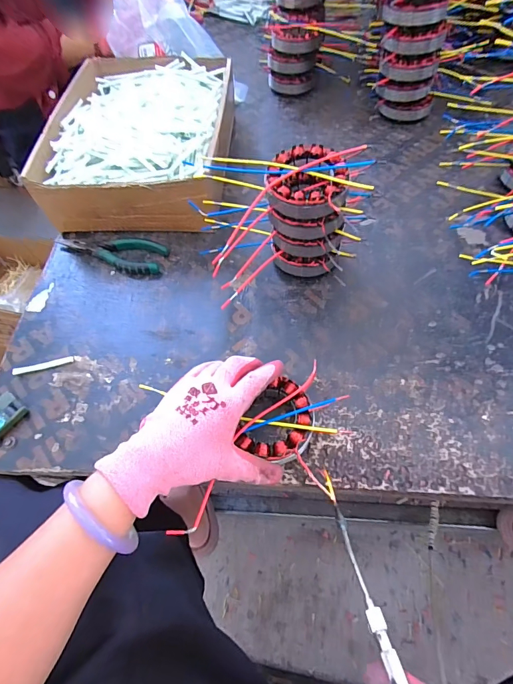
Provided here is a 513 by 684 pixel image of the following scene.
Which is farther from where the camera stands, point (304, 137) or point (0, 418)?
point (304, 137)

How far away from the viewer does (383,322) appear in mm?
439

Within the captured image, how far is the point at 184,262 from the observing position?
1.660 ft

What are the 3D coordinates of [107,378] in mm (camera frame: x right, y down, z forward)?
(-166, 41, 422)

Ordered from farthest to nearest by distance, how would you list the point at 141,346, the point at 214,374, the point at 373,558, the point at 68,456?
the point at 373,558, the point at 141,346, the point at 68,456, the point at 214,374

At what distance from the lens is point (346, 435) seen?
1.227ft

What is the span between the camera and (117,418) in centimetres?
39.8

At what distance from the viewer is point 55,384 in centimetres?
42.2

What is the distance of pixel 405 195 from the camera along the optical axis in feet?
1.806

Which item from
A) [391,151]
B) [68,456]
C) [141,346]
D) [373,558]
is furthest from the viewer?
[373,558]

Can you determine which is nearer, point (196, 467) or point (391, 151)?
point (196, 467)

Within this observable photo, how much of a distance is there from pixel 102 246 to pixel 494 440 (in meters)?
0.513

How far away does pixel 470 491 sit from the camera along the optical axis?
1.113 feet

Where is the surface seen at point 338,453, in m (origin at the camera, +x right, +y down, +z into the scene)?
(0.080, 0.108, 0.366)

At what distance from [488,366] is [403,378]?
9.1cm

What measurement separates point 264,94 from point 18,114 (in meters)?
0.558

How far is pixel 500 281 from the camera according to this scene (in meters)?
0.459

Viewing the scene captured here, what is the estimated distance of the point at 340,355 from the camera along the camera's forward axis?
422 mm

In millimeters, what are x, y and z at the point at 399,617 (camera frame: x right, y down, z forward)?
(280, 541, 739)

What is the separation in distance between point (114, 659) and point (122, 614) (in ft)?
0.098

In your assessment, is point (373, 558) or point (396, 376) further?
point (373, 558)

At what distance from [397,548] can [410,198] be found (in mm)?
695

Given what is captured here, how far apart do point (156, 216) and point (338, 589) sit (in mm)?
789
